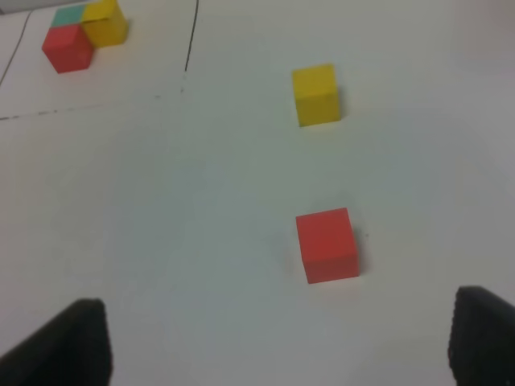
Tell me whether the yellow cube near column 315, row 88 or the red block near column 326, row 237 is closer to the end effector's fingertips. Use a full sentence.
Relative to the fingertips, the closer of the yellow cube near column 315, row 88 and the red block near column 326, row 237 is the red block.
